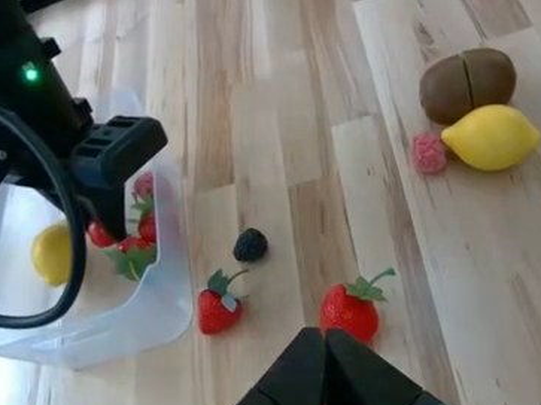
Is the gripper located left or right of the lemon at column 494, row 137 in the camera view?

left

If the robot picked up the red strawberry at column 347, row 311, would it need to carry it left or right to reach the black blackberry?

left

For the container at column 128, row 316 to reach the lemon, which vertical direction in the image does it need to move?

up

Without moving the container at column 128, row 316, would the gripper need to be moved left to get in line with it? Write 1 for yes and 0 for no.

1

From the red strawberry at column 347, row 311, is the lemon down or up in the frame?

up

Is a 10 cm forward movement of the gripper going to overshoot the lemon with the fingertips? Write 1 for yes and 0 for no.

0

